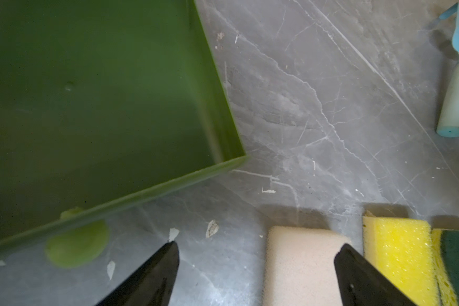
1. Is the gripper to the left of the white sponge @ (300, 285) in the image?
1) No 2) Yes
2
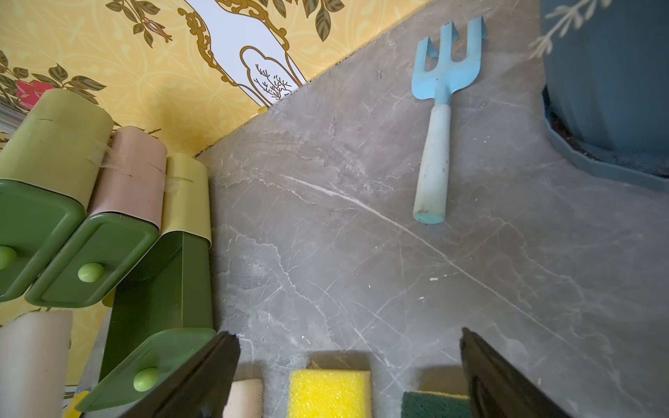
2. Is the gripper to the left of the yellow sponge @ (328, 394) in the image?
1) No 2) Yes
1
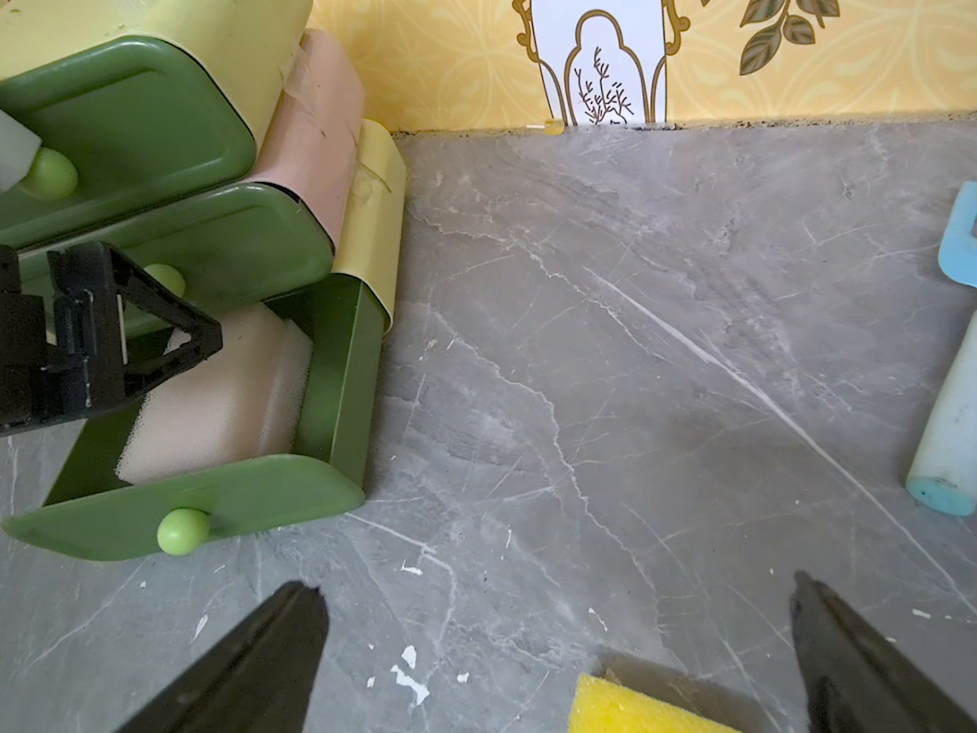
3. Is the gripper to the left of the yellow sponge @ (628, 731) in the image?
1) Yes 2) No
1
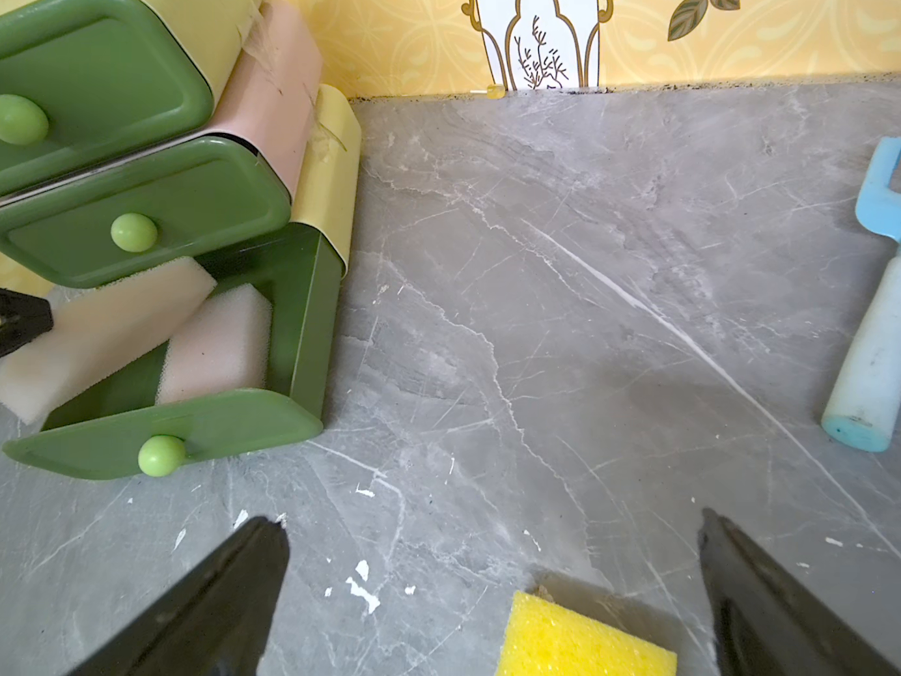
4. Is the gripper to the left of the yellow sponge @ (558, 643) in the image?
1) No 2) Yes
2
